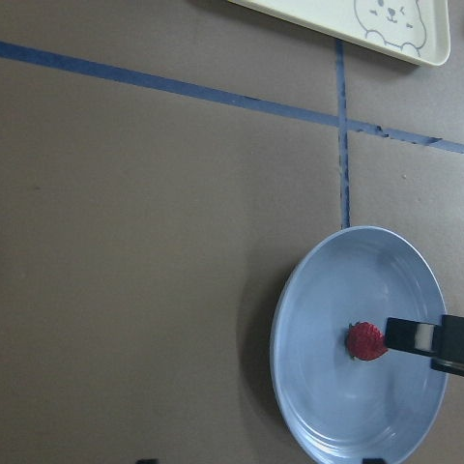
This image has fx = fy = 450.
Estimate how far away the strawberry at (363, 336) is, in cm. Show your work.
Physical span ≈ 3.2 cm
Endpoints: (359, 322), (370, 360)
Span in the image = √((370 − 359)² + (360 − 322)²) = 40 px
Depth = focal length × physical span ÷ span in the image = 450 × 3.2 ÷ 40 = 36.0 cm
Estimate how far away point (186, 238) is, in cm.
31.9
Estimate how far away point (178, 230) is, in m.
0.316
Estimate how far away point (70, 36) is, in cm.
28.9
